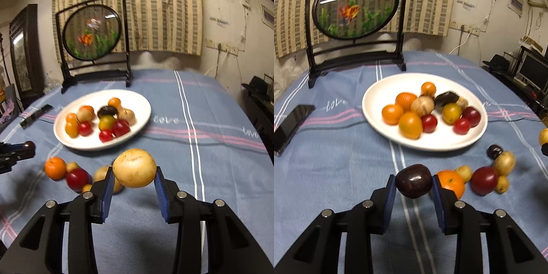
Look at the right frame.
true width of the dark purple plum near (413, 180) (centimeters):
3
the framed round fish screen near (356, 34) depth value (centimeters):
34
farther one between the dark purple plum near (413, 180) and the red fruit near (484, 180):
red fruit
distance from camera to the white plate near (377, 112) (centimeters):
26
